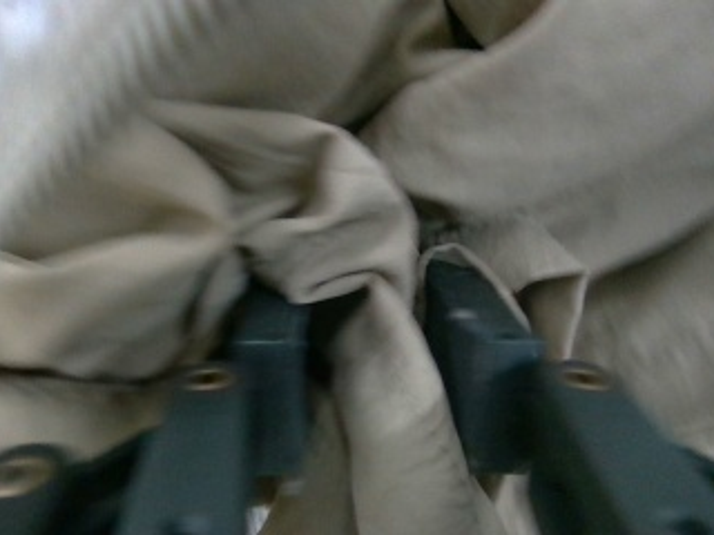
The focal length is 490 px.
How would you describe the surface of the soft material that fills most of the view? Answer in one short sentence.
It is plain and rumpled, with many soft folds and creases.

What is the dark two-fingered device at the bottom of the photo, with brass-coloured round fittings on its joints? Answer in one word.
Gripper

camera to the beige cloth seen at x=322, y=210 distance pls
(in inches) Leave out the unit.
3.3

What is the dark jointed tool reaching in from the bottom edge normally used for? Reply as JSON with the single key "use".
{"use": "grasping and holding objects"}

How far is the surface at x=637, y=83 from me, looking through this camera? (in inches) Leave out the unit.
3.6

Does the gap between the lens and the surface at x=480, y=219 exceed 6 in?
no

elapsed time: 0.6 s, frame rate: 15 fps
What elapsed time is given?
0.6 seconds

